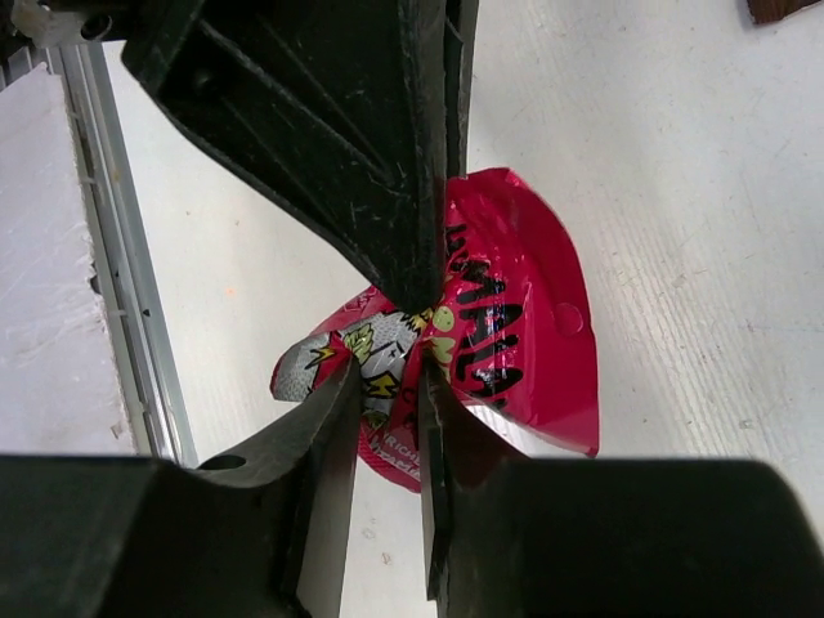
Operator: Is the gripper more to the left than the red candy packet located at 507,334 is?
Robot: yes
